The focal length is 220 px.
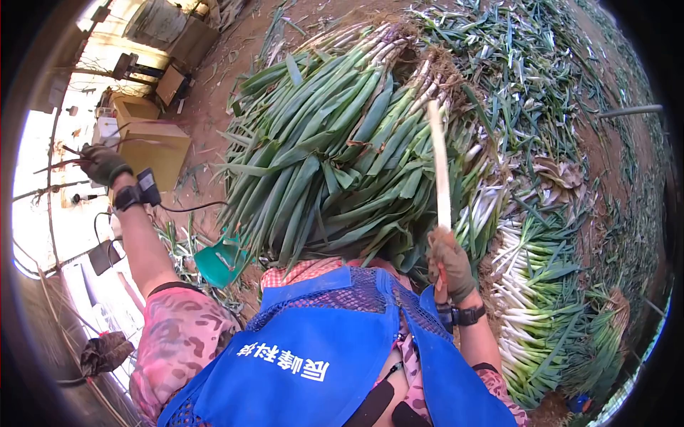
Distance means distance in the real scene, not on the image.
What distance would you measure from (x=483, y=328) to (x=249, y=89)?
1.082 meters

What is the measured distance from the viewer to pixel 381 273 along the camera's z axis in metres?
0.387

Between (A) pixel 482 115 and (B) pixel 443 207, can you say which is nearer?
(B) pixel 443 207

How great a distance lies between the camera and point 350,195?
603 mm

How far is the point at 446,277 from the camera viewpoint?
393mm

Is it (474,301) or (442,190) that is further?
(442,190)

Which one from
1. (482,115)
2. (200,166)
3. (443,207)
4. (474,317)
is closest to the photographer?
(474,317)

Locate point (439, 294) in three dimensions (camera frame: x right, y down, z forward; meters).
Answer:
(0.188, 0.154, 0.397)

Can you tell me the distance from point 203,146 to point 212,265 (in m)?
0.870

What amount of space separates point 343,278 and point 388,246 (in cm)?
46.5

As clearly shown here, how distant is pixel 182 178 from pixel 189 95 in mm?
695

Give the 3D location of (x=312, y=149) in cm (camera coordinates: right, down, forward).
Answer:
(-8.7, -18.0, 53.9)

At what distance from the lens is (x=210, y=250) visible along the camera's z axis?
1.161 m

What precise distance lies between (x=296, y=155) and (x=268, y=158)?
0.303 ft

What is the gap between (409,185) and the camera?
0.578 m

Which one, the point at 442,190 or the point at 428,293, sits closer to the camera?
the point at 428,293

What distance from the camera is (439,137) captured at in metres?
0.439

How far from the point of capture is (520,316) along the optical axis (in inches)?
30.51

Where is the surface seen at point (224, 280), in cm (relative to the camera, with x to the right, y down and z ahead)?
(-73.8, 36.8, 114.1)

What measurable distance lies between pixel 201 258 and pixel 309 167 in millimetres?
1011

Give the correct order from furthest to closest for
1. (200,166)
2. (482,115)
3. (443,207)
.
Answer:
(200,166), (482,115), (443,207)

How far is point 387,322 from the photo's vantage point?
222 millimetres

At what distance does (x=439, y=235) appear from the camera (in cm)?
41.4
